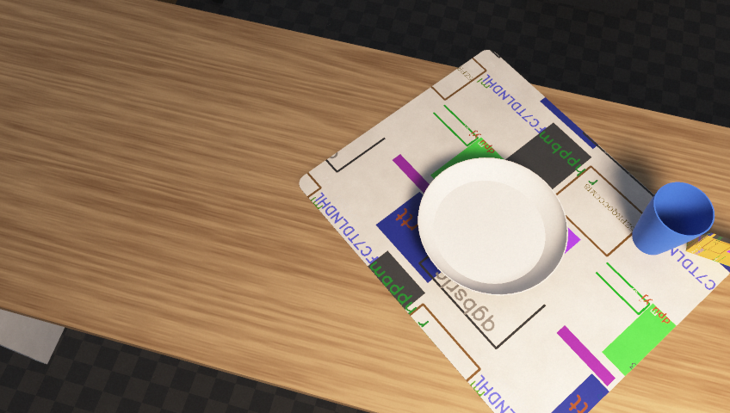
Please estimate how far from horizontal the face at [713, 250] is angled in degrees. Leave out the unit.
90
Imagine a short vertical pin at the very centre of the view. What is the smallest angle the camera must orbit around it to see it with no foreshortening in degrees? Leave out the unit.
65
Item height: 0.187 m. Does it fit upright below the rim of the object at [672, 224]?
no
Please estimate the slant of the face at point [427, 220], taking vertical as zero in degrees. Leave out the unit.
49
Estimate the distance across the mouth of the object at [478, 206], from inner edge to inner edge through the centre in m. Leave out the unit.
0.214
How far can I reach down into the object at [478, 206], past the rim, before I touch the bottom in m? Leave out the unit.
0.027
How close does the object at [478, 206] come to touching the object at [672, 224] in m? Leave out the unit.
0.099
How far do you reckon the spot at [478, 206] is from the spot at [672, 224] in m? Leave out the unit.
0.281
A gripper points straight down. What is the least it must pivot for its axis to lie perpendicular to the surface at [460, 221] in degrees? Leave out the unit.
0
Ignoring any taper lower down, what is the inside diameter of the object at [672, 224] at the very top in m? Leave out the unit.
0.076
